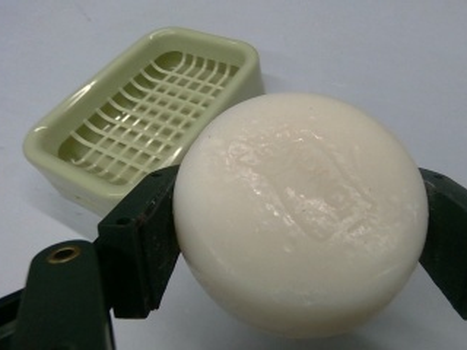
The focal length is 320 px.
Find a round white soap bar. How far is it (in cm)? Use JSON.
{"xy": [302, 206], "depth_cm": 6.9}
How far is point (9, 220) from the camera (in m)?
0.168
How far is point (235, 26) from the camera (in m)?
0.259
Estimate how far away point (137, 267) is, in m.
0.067
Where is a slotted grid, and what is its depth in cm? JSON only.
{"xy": [121, 145], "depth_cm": 17.3}
